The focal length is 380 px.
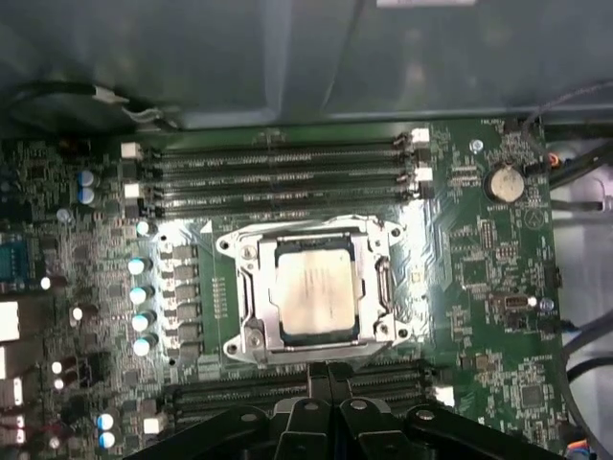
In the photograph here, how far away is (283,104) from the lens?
185mm

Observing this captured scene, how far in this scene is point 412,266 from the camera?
213 mm

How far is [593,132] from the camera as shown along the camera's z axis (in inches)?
9.50

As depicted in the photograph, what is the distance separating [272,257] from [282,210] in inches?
1.03

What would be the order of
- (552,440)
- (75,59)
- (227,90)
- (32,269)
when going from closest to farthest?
1. (75,59)
2. (227,90)
3. (32,269)
4. (552,440)

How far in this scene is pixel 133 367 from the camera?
19.9 centimetres

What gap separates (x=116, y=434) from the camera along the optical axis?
0.633 ft

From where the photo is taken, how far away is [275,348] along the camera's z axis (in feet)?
0.65

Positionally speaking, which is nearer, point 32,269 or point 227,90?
point 227,90

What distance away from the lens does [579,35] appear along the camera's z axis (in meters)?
0.14

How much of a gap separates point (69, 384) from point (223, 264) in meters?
0.10

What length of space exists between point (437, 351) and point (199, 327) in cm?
13.2

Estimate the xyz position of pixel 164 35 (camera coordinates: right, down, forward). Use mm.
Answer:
(-45, -64, 122)

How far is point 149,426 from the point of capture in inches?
7.16

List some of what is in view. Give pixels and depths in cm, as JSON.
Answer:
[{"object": "cpu cover", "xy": [375, 240], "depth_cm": 20.6}, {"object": "green motherboard", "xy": [479, 288], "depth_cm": 21.7}]

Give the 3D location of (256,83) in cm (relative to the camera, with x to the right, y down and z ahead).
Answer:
(-2.1, -6.4, 16.2)

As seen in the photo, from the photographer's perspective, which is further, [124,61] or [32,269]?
[32,269]

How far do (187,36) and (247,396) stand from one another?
0.557ft
